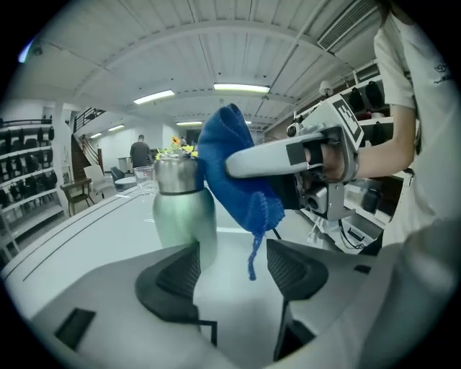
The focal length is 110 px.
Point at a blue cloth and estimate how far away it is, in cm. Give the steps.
Pixel: (250, 202)
Endpoints: (219, 201), (266, 181)
Apparent size = √((266 - 219)² + (201 - 181)²) = 51 px
Physical size ≈ 5.9 cm
Depth = focal length · physical size / apparent size = 110 · 5.9 / 51 = 12.7 cm
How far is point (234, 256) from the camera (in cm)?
14.7
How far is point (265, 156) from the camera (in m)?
0.105
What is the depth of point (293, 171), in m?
0.105
